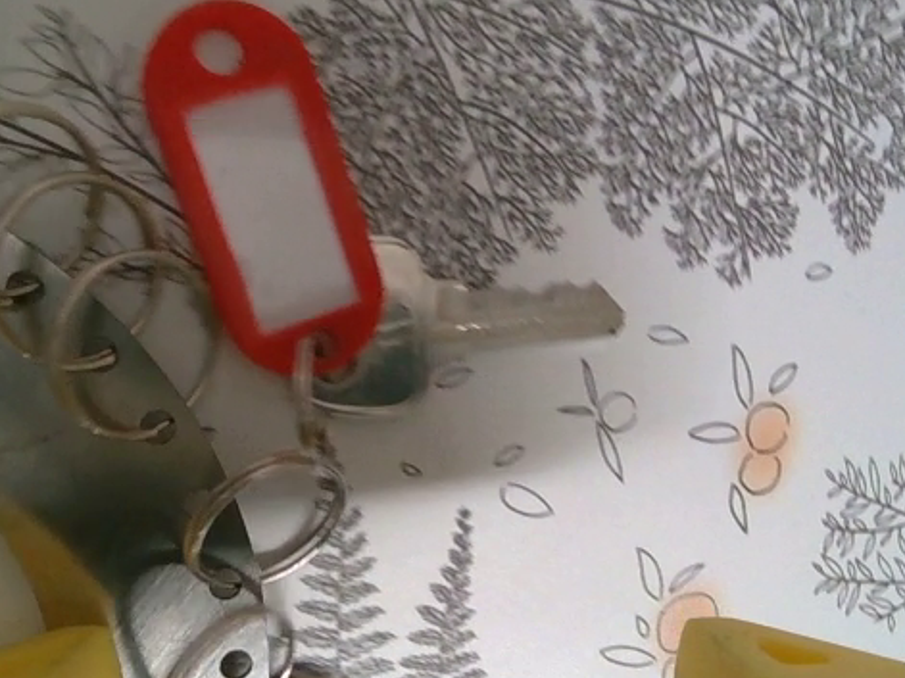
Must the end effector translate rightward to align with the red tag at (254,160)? No
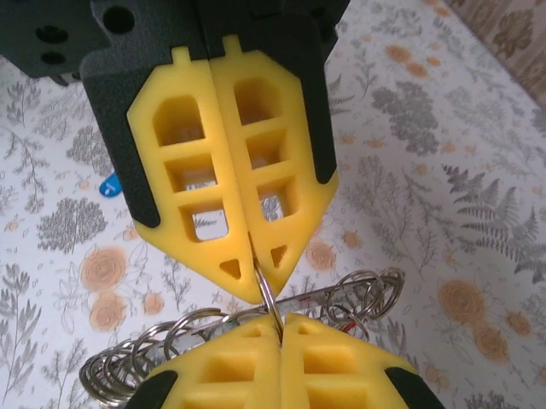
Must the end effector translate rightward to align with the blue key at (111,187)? No
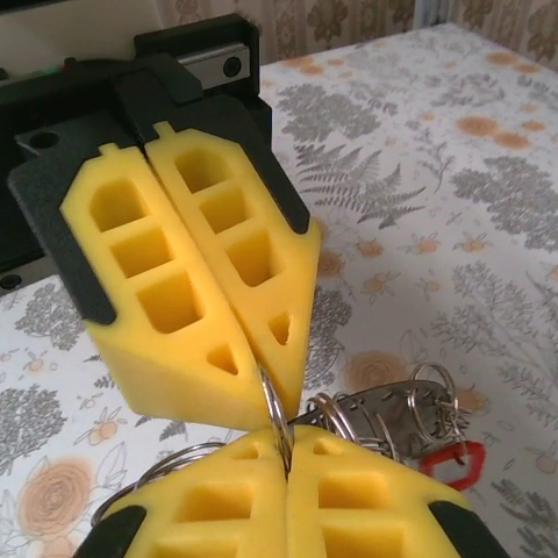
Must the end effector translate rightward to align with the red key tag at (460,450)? Yes
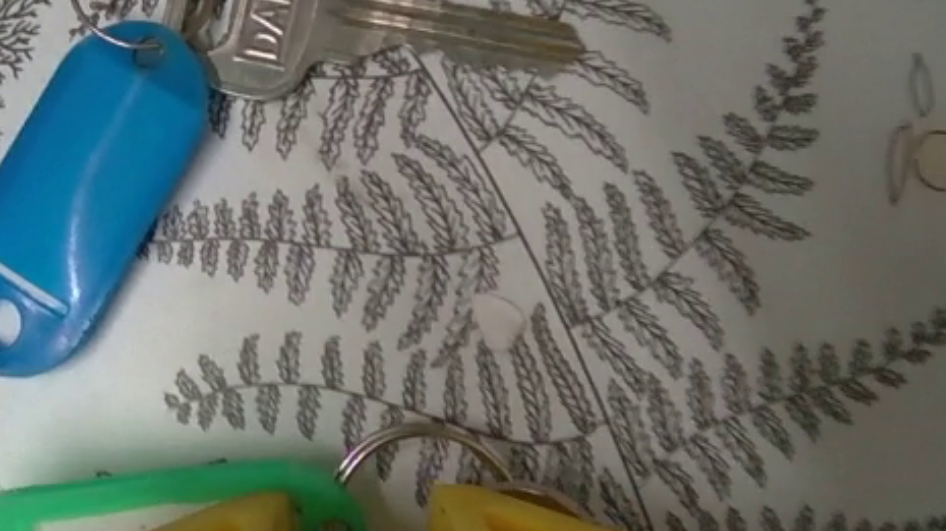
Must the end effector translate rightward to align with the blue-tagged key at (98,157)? No
